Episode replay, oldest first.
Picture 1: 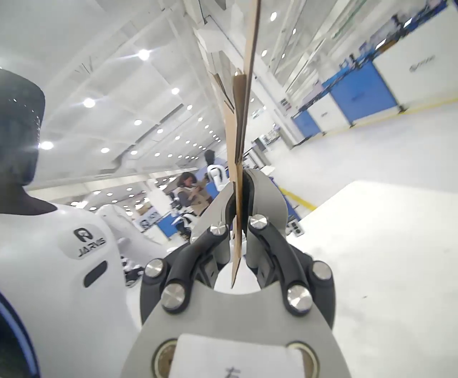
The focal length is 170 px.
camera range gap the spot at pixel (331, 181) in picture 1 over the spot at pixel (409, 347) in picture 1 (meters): 2.47
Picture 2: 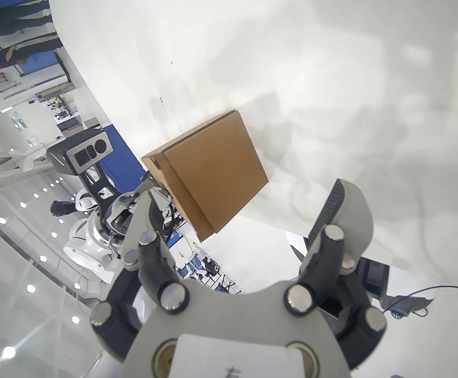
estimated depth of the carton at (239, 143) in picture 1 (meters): 0.10
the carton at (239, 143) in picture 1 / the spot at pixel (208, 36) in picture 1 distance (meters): 4.57
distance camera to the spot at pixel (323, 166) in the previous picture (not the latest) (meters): 3.52
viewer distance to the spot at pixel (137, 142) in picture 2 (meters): 0.47
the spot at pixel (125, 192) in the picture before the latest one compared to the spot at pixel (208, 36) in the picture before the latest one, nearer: spot at pixel (208, 36) in the picture before the latest one
